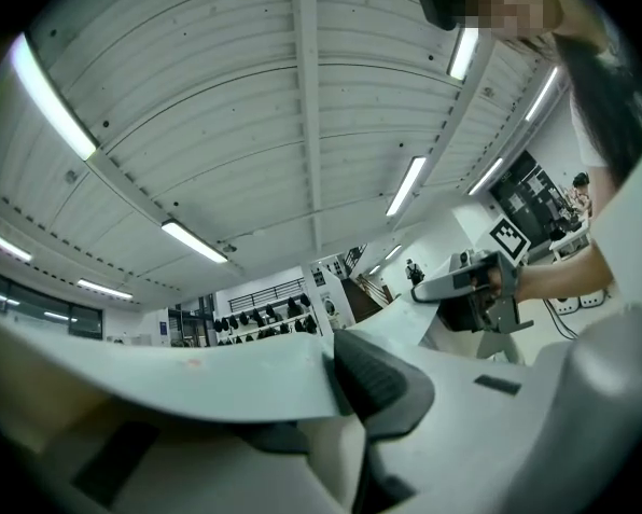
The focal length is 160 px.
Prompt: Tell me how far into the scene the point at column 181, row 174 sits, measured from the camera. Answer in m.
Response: 1.23 meters.

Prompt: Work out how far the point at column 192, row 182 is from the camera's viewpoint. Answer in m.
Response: 1.38 meters.

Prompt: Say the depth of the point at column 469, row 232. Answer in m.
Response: 3.05 meters.

